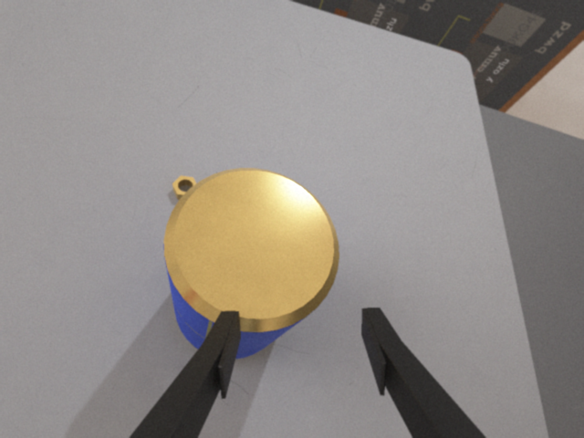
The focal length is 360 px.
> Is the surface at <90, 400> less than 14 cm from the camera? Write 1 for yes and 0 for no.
0
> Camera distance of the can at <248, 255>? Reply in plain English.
Maybe 14.3 cm.
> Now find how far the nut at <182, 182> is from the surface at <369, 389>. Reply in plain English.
Around 19.6 cm, point to point.
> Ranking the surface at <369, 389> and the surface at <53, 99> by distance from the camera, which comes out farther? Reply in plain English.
I'd go with the surface at <53, 99>.
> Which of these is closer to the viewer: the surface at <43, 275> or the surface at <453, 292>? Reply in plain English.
I'd say the surface at <43, 275>.
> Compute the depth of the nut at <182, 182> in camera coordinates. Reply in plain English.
It's about 26.9 cm away.
